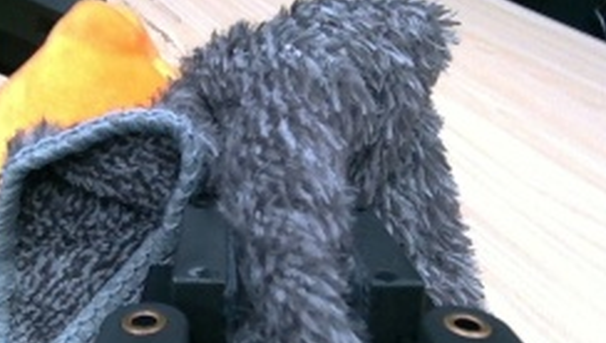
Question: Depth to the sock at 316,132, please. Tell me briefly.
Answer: The camera is 9 centimetres from the sock at 316,132.

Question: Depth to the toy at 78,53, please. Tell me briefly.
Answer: The camera is 15 centimetres from the toy at 78,53.

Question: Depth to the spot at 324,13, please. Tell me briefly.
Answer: The camera is 10 centimetres from the spot at 324,13.

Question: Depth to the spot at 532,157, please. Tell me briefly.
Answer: The camera is 36 centimetres from the spot at 532,157.

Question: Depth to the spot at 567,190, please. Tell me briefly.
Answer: The camera is 34 centimetres from the spot at 567,190.

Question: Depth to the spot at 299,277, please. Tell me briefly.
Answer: The camera is 7 centimetres from the spot at 299,277.

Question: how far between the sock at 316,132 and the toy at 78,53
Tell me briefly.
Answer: ~10 centimetres

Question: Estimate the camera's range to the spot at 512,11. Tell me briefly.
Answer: Around 55 centimetres.

